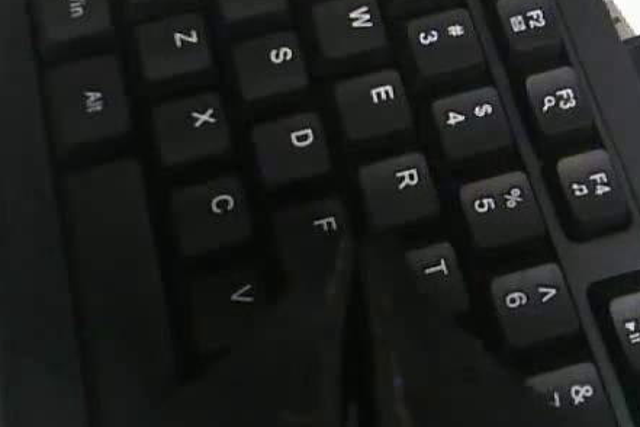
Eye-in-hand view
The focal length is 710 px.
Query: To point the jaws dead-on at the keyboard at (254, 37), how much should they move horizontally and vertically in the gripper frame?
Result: left 21 mm, up 37 mm
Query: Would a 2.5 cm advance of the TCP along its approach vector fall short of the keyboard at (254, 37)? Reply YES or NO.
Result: YES
